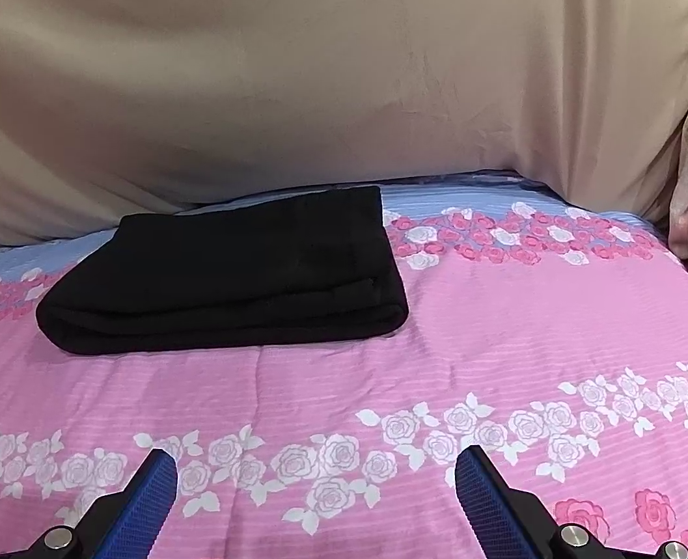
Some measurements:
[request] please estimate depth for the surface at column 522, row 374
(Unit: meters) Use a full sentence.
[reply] In this image, the depth of the surface at column 522, row 374 is roughly 0.262 meters.
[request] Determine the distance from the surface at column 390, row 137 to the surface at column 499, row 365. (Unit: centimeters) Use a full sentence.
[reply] The segment joining the surface at column 390, row 137 and the surface at column 499, row 365 has a length of 29.9 centimeters.
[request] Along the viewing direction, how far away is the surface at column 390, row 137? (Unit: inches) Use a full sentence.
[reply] The surface at column 390, row 137 has a depth from the camera of 18.0 inches.
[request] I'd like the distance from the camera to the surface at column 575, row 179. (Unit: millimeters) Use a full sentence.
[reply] Along the camera's viewing axis, the surface at column 575, row 179 is 495 millimeters out.
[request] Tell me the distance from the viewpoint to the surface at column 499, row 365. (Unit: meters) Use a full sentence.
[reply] The range from the camera to the surface at column 499, row 365 is 0.271 meters.
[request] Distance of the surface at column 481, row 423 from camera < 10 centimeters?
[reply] no
